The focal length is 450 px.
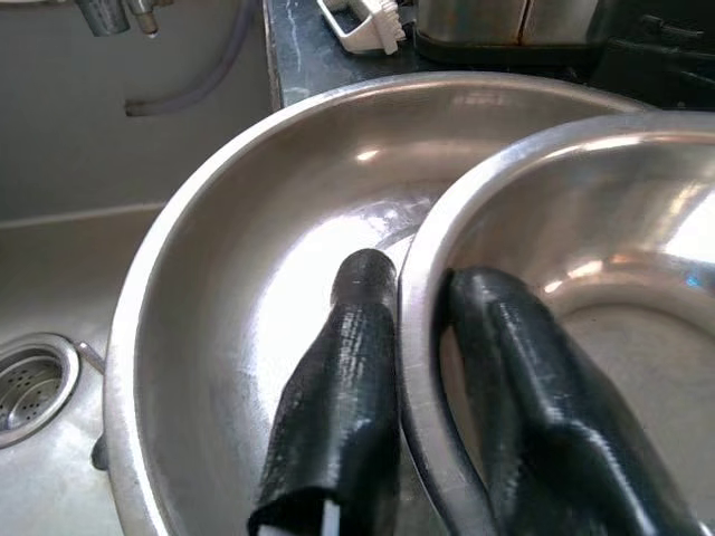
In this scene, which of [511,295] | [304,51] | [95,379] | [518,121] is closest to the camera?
[511,295]

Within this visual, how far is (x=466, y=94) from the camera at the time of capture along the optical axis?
0.170 m

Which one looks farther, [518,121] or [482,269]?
[518,121]

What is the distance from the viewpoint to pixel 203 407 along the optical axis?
108mm

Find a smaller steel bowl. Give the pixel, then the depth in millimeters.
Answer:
(582, 257), 128 millimeters

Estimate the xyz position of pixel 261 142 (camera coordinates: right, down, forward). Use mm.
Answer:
(-32, -40, 151)

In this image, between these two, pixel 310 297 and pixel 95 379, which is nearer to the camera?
pixel 310 297

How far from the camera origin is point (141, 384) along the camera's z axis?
0.314 feet

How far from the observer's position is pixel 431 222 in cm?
9.8

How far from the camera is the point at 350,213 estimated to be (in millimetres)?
162

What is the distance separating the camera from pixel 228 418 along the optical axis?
0.110 metres

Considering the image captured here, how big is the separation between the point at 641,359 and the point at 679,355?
0.011m

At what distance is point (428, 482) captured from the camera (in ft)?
0.222

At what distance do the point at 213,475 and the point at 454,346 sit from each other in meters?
0.059

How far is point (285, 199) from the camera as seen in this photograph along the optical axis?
0.157 m

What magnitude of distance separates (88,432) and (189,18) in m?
0.350

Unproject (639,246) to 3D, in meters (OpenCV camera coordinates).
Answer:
(0.081, -0.004, 0.127)

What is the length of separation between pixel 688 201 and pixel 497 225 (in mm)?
56
